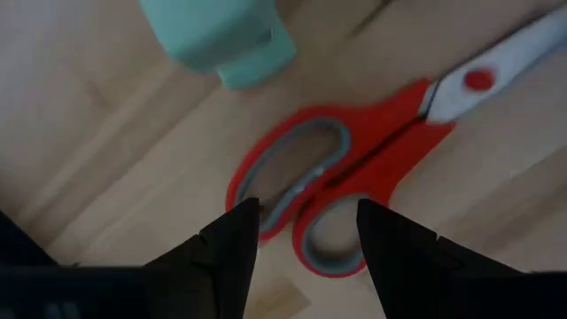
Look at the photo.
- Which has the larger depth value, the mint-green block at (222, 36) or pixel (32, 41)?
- pixel (32, 41)
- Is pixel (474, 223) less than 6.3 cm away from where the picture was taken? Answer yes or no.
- no
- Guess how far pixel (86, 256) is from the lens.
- 15.6 cm
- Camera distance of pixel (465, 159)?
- 12.1 cm
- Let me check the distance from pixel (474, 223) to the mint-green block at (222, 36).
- 13.0 cm
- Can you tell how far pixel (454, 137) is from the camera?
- 11.9 cm
